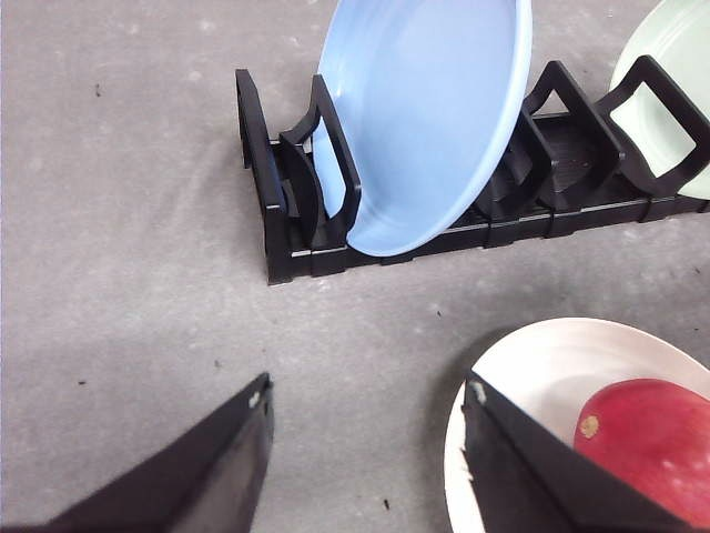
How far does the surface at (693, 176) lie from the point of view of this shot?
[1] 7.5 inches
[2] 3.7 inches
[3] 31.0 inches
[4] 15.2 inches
4
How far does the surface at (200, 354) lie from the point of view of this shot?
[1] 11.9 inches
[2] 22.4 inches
1
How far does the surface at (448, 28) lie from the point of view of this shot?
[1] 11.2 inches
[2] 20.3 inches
1
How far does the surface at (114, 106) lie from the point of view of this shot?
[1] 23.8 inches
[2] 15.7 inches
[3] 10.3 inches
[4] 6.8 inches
2
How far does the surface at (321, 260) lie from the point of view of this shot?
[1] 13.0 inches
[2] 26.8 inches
1
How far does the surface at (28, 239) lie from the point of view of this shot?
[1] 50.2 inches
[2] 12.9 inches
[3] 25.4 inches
2
